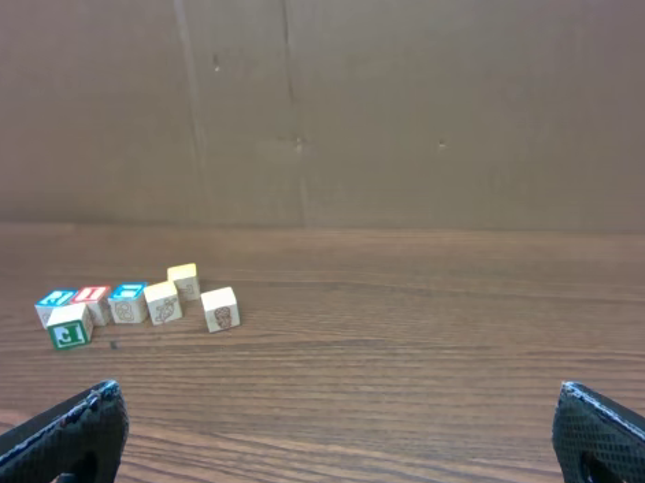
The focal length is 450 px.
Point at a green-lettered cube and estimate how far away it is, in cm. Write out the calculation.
Location: (69, 327)
Endpoints: (65, 307), (75, 347)
Size in pixels = sqrt((75 - 65)^2 + (347 - 307)^2) = 41 px
Actual size: about 3.9 cm
Distance from the camera = focal length * actual size / size in pixels = 450 * 3.9 / 41 = 42.8 cm
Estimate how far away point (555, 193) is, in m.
0.575
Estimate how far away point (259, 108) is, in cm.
59.7
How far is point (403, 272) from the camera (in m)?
0.520
